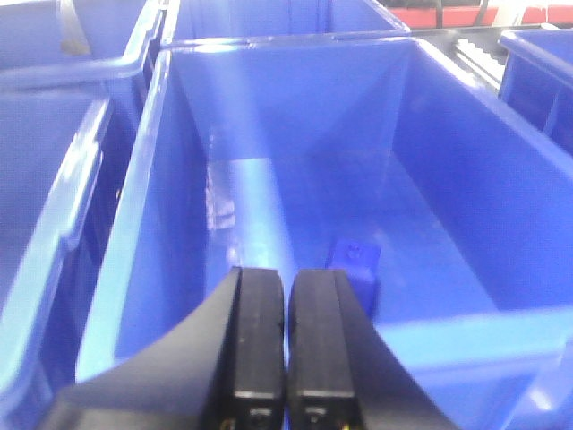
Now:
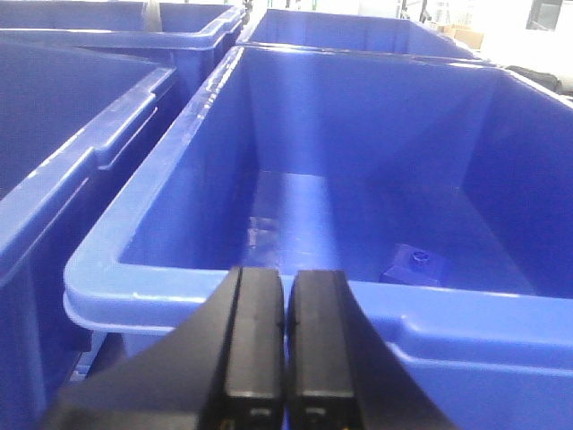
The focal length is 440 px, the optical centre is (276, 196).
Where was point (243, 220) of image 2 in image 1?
[201, 220]
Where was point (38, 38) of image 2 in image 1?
out of view
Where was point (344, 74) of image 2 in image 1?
[271, 65]
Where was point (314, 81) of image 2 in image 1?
[245, 74]
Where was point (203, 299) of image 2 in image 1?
hidden
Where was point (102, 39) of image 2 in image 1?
[30, 79]
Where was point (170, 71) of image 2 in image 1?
[105, 104]
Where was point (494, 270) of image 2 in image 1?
[423, 231]
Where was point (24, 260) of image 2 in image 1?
[34, 364]
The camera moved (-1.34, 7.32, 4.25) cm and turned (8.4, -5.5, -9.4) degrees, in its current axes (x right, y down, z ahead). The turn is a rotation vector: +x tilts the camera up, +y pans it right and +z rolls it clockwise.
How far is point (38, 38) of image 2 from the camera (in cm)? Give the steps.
Match in image 1: out of view, so can't triangulate
Estimated depth ≈ 44.5 cm
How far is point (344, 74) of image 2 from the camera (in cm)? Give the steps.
Match in image 1: (271, 65)
Lens distortion: small
Without the rotation = (271, 65) rotated by (-8.4, 5.5, 9.4) degrees = (328, 136)
Shift in y = 136 - 74 = 62 px
Pixels from centre = 136 - 196 = -60 px
Depth = (focal length * move down - pixels from centre * move ahead) / shift = (440 * 7.32 - (-60) * 4.25) / 62 = (3220.8 - (-255)) / 62 = 3475.8 / 62 = 56.1 cm
